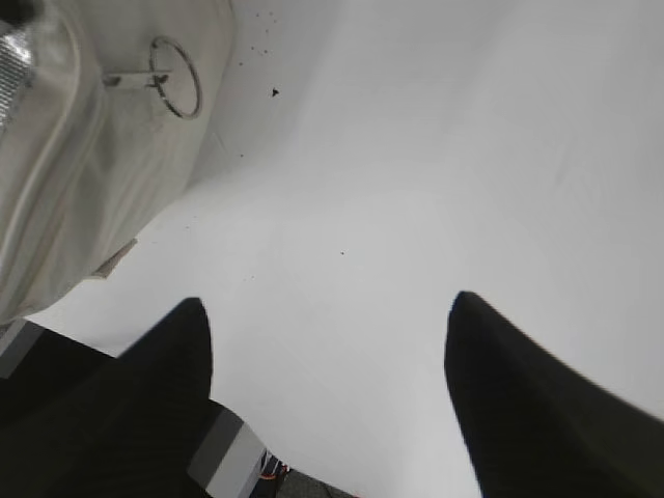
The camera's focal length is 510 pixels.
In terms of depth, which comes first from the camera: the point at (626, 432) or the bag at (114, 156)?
point at (626, 432)
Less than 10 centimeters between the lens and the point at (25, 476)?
yep
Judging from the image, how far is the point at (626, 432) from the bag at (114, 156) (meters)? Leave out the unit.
0.160
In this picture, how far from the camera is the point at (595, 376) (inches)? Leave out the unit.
10.9
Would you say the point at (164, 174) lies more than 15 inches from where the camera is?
nope
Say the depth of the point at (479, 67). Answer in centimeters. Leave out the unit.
23.2
